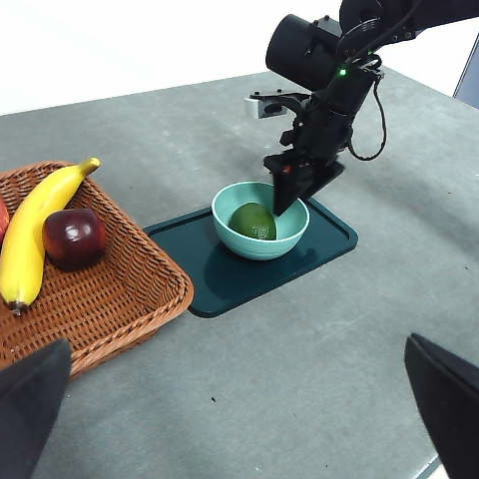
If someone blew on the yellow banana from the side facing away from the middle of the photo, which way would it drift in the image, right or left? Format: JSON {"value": "right"}
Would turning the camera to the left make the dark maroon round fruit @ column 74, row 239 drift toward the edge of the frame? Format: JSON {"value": "no"}
